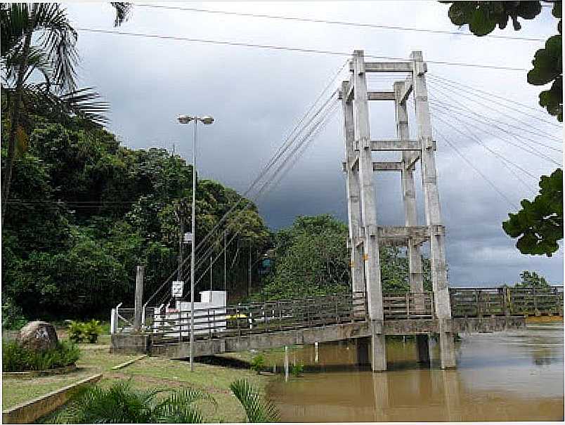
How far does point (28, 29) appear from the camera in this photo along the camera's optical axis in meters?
4.09

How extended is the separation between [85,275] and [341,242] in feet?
28.7

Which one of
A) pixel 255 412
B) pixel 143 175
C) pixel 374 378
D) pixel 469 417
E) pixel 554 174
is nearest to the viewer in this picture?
pixel 554 174

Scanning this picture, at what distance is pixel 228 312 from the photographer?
13234 millimetres

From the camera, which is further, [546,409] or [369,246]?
[369,246]

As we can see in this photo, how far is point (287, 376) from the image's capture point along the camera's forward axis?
11.4 meters

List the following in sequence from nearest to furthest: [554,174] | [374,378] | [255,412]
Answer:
[554,174] < [255,412] < [374,378]

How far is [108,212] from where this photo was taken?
23375 mm

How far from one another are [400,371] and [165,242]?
12.3 m

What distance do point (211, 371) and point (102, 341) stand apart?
406 centimetres

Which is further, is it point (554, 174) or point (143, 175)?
point (143, 175)

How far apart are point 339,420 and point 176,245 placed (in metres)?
15.6

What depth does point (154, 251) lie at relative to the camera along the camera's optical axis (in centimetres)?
2209

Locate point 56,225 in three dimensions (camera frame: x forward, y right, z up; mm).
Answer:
(20719, -7686, -430)

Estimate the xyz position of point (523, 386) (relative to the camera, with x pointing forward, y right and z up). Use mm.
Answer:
(10055, 3974, -2866)

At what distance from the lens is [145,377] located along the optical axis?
931cm

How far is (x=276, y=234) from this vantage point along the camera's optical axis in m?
27.5

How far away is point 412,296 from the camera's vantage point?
1286 cm

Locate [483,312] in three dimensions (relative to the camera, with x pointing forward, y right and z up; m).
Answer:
(12.99, 4.28, -2.14)

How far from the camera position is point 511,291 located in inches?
518

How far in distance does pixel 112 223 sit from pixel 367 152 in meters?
13.1

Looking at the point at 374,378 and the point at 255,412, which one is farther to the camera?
the point at 374,378

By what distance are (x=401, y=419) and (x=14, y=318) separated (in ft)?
39.6
